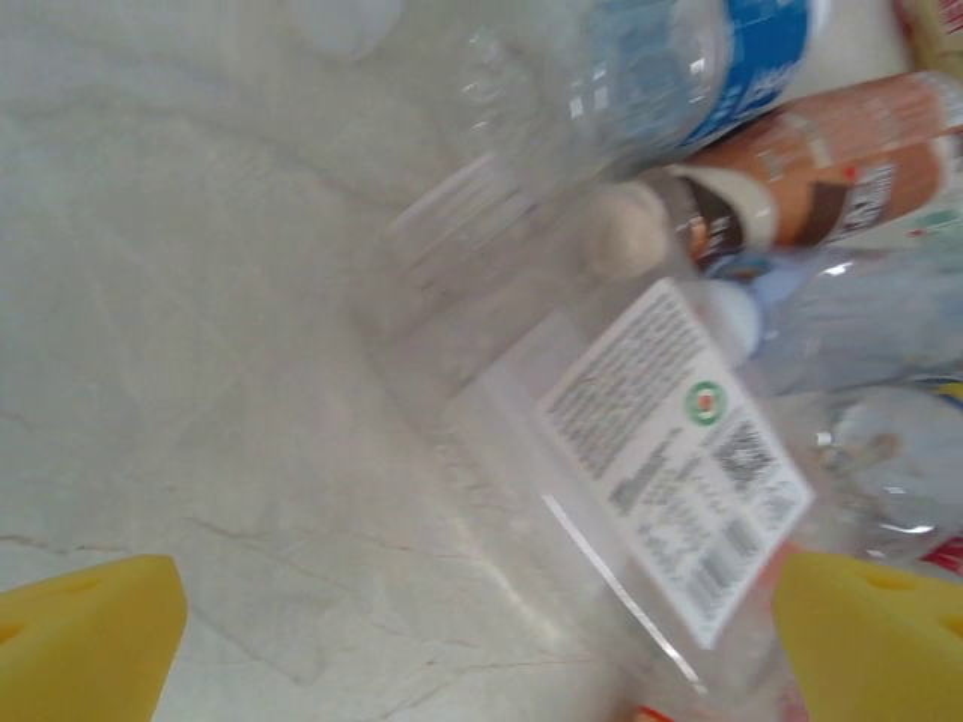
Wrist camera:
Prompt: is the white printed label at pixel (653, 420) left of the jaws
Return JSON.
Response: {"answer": false}

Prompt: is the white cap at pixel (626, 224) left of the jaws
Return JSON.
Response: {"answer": false}

